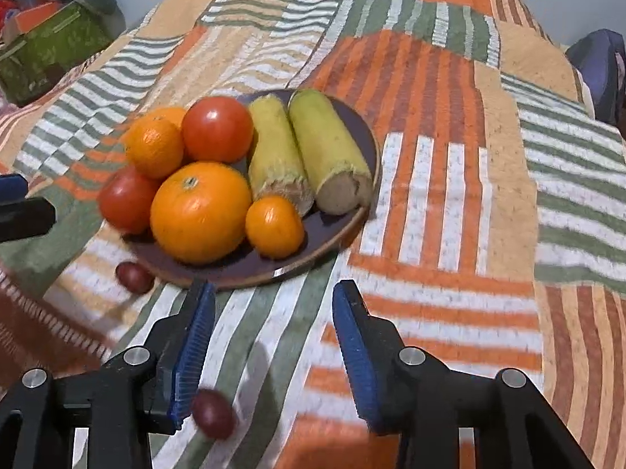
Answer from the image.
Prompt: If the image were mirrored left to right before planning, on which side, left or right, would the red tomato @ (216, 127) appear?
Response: Right.

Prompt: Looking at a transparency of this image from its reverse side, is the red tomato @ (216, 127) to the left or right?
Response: Right.

